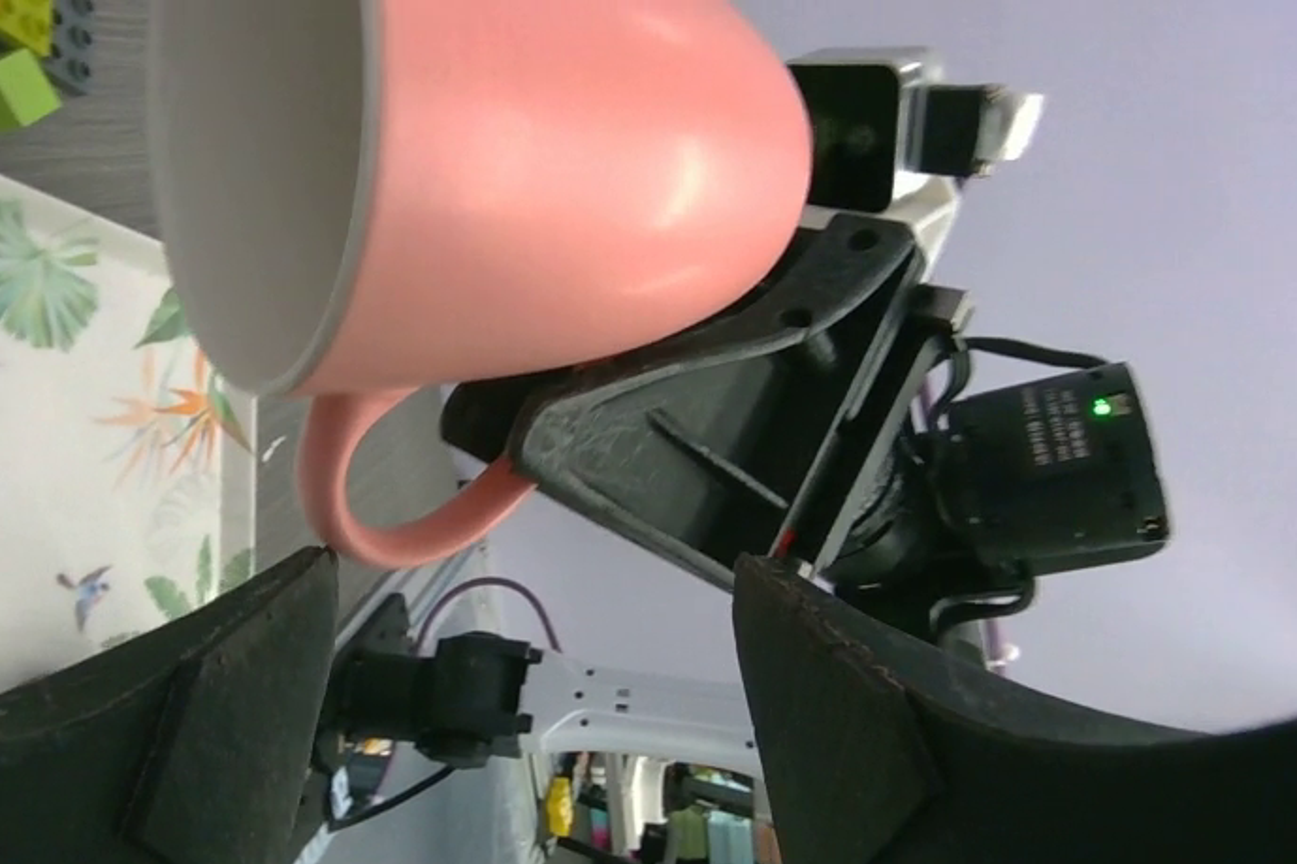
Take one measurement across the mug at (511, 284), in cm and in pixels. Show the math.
Real span ≈ 10.4 cm
Endpoints: (176, 284), (755, 284)
Span in the image = 755 - 176 = 579 px
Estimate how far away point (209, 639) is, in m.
0.10
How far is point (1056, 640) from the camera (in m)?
0.74
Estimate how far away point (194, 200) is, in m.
0.14
